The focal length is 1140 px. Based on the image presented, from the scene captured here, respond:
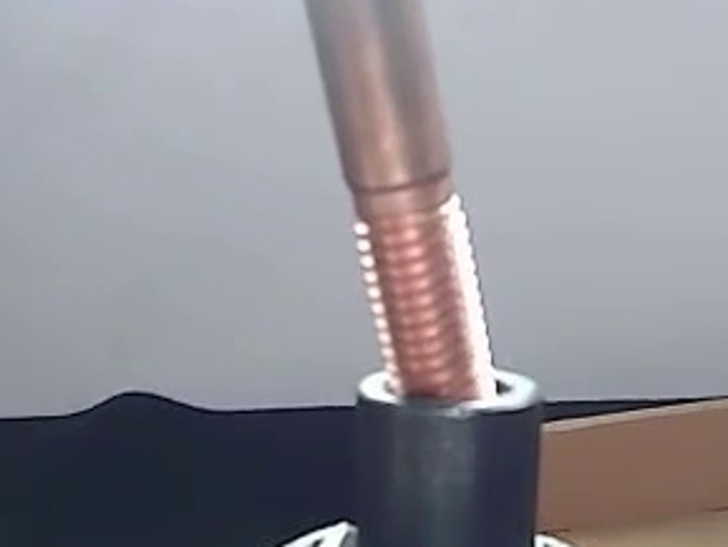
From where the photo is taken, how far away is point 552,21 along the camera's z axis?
42.9cm

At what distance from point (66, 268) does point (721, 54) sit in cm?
30.2

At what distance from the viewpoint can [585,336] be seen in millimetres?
469

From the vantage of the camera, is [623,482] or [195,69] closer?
[623,482]

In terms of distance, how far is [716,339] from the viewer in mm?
451

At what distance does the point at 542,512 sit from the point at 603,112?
0.154 m

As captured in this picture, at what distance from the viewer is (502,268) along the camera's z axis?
470mm

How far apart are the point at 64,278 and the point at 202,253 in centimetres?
7.2

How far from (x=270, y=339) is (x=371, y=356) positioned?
1.86 inches

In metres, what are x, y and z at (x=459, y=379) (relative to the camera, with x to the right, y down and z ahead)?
(0.010, 0.011, 0.113)

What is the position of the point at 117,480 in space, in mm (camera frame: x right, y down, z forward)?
(-106, 89, 496)

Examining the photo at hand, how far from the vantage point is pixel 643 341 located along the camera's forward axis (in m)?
0.462

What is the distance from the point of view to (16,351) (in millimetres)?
563

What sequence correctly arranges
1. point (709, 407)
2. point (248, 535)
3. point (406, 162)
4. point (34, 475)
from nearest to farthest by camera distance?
point (406, 162) → point (709, 407) → point (248, 535) → point (34, 475)

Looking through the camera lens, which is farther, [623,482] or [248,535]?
[248,535]

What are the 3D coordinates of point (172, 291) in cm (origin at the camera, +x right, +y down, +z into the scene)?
(-8.6, 0.8, 52.5)

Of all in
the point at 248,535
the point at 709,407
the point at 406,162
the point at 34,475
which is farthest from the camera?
the point at 34,475

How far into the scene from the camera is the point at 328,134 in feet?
1.556

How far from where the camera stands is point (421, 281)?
11.5 centimetres

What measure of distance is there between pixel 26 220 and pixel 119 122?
7.1 cm

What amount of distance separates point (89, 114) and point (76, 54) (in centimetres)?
2.5

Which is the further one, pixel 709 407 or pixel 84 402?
pixel 84 402

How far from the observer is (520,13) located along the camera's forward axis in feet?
1.416
